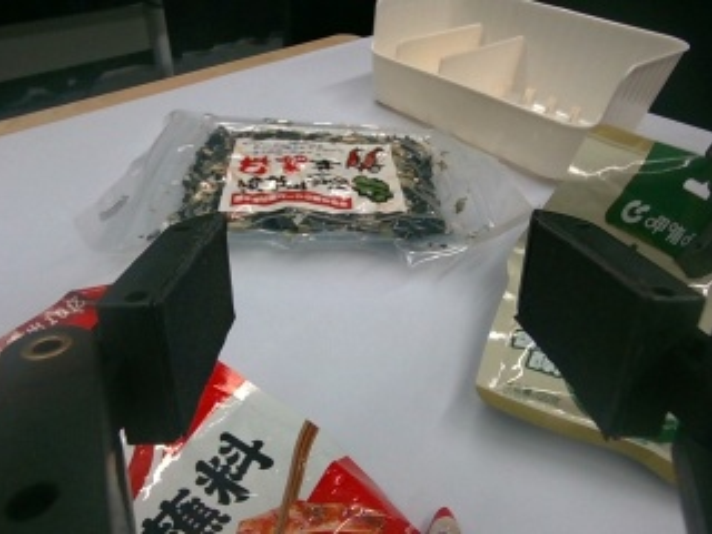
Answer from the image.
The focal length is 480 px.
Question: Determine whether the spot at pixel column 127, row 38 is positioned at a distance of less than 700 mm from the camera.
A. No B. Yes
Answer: A.

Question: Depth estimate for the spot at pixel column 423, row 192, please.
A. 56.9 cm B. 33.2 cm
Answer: B.

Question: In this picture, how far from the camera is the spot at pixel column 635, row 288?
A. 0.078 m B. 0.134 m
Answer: A.

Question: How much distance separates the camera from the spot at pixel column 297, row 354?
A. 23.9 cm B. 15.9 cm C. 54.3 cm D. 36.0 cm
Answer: A.

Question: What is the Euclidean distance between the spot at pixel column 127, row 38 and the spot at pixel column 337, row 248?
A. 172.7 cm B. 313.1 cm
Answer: A.

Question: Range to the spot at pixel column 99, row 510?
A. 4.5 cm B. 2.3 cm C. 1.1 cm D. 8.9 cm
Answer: A.

